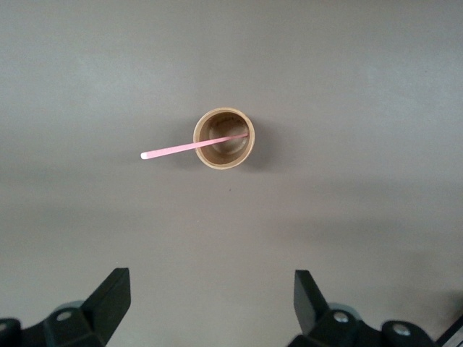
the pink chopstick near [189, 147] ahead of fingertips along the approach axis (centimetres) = 21
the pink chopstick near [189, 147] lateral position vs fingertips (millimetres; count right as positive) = -43
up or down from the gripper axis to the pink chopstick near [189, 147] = up
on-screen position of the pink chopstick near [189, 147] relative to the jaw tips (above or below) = above
